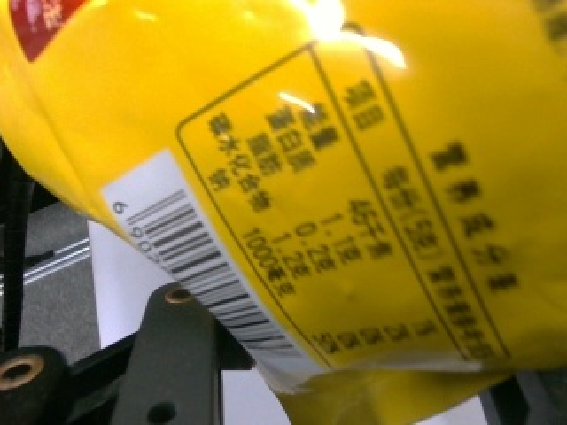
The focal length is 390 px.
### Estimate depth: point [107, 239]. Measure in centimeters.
26 centimeters

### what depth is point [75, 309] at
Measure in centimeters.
115 centimeters

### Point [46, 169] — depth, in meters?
0.06 meters

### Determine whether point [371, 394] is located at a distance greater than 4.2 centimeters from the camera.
yes

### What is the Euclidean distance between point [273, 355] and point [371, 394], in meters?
0.02 meters

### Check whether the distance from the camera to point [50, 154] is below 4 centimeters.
no

